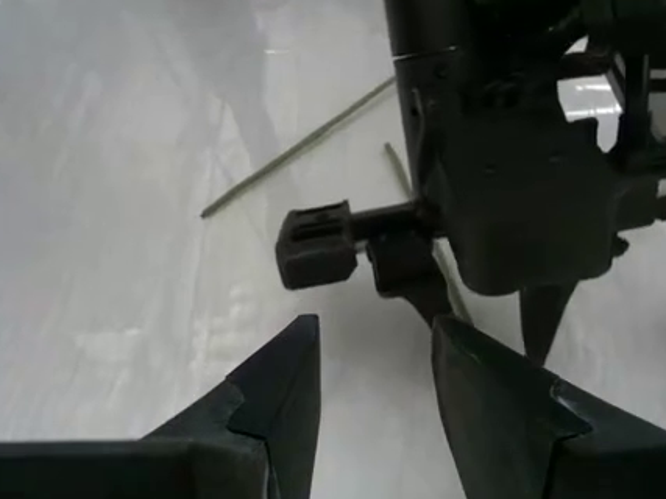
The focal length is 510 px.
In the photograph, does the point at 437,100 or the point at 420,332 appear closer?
the point at 437,100

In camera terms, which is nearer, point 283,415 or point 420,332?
point 283,415

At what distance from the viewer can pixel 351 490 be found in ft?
0.76

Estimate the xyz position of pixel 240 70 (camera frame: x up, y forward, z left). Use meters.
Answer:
(0.146, 0.414, 0.076)

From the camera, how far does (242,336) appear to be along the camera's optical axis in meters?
0.28

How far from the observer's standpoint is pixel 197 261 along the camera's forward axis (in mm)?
309

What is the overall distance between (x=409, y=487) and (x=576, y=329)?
0.405 feet

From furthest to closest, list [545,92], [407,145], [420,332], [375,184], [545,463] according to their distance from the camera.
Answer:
[375,184] > [420,332] > [407,145] > [545,92] > [545,463]

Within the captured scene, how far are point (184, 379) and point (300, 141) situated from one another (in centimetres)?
18.5

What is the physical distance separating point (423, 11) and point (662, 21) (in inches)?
3.11

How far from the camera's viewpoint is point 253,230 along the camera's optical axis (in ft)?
1.05

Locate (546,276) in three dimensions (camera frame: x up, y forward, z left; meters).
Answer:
(-0.009, 0.168, -0.071)

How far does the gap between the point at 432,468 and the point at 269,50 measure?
0.35 m

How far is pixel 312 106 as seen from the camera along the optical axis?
1.262 ft

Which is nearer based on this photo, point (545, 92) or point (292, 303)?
point (545, 92)

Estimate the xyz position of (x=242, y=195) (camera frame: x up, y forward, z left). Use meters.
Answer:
(0.036, 0.337, 0.060)

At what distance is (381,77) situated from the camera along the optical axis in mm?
401

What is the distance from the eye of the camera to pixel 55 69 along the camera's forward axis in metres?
0.43

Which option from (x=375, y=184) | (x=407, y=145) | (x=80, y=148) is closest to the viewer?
(x=407, y=145)

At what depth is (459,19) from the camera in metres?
0.17

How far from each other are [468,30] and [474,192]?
0.06m

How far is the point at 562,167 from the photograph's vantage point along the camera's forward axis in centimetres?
16.2

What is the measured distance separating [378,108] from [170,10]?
0.24m
